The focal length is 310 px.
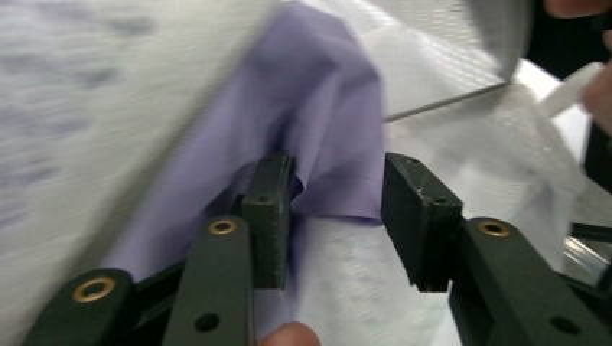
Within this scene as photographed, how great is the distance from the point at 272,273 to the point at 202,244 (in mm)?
20

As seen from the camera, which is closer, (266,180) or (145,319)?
(145,319)

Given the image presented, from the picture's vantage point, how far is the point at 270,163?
0.098 meters

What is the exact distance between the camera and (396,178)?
3.54 inches

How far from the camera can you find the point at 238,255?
0.062 m

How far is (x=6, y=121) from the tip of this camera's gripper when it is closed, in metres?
0.141

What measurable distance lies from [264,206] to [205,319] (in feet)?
0.101

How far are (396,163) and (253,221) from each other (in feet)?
0.149

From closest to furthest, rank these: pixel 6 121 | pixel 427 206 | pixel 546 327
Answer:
pixel 546 327, pixel 427 206, pixel 6 121

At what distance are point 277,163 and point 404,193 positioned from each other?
3.9cm

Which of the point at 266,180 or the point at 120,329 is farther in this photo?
the point at 266,180

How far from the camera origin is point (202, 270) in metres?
0.058

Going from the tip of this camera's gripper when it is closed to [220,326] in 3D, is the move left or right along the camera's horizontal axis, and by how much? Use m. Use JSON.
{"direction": "left", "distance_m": 0.023}

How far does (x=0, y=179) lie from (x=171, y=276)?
0.350 feet

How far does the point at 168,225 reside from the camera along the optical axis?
0.106 metres

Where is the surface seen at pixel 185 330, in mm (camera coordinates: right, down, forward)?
(-18, 23, 46)

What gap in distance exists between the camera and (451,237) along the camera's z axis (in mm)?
73

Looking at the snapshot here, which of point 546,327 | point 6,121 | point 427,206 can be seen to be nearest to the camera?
point 546,327

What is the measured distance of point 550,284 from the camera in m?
0.053

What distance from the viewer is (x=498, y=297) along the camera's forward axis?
5.2 centimetres

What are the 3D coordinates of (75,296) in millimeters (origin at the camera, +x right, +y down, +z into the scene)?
(-41, 22, 55)

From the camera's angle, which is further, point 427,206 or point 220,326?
point 427,206

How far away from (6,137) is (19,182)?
0.076 ft

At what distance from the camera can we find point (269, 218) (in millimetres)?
75

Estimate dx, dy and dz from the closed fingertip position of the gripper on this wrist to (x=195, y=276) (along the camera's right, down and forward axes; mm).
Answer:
(-30, 17, -55)

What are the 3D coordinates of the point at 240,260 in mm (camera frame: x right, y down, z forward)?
(-13, 17, 61)
